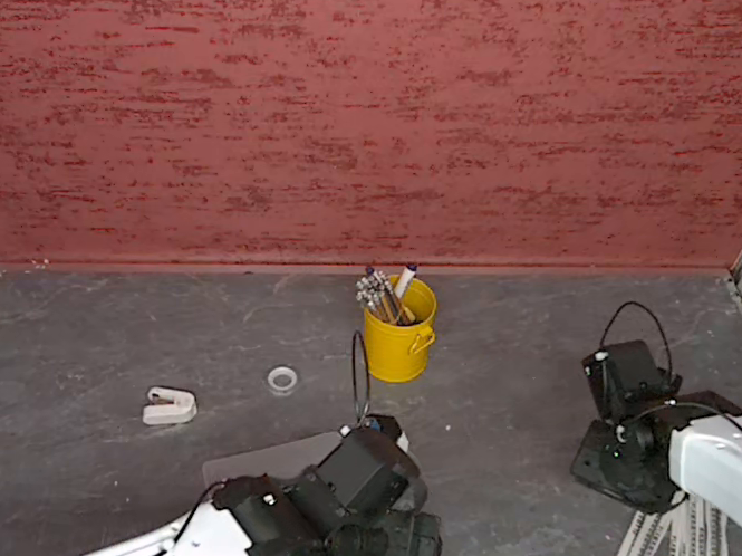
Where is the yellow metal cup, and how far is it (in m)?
(393, 351), 1.060 m
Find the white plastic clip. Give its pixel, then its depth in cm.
(164, 406), 105.4 cm
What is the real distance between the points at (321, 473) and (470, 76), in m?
0.61
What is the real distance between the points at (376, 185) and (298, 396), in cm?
32.2
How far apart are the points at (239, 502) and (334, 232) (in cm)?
70.1
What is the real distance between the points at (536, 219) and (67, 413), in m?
0.72
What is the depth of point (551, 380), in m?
1.11
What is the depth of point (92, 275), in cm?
123.9
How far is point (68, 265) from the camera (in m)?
1.26
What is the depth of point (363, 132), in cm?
107.5
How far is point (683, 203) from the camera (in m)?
1.18
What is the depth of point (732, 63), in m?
1.00
